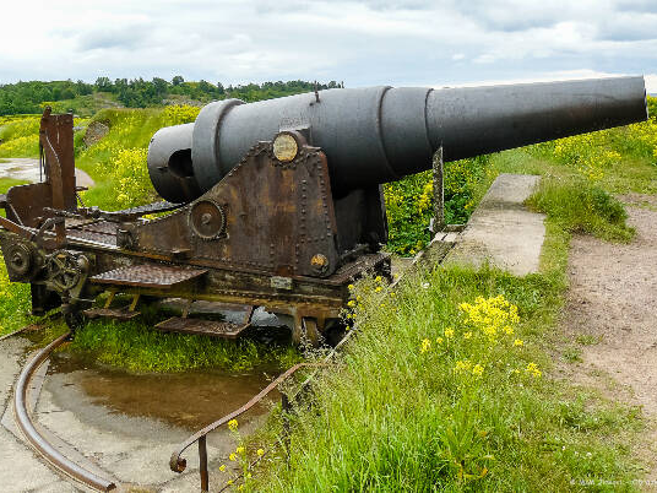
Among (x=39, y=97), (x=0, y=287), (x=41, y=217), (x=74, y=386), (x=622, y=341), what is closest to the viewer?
(x=622, y=341)

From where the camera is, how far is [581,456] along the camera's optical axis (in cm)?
309

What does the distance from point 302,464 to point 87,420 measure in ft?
8.67

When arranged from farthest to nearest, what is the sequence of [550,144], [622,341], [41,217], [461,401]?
1. [550,144]
2. [41,217]
3. [622,341]
4. [461,401]

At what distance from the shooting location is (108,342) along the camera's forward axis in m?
6.49

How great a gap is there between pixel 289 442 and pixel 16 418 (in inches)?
105

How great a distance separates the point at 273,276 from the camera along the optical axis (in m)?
5.50

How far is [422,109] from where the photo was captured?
533 cm

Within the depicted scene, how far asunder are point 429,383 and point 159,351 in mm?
3395

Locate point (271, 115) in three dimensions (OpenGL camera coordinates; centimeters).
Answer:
(-48, 109, -568)

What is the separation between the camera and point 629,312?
17.4 ft

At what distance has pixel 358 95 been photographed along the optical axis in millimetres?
5481

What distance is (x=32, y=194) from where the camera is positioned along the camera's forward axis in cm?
725

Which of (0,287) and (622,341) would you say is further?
(0,287)

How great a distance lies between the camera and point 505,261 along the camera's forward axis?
5909mm

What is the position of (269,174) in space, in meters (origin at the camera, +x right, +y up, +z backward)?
(-0.46, 0.56, -5.29)

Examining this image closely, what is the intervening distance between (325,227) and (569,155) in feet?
28.6

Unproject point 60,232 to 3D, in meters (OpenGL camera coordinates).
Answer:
(-2.54, 0.13, -6.41)

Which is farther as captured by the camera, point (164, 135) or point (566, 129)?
point (164, 135)

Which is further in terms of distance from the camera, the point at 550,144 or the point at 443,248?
the point at 550,144

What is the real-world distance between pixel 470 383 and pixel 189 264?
131 inches

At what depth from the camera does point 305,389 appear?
151 inches

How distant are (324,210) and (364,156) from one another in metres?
0.61
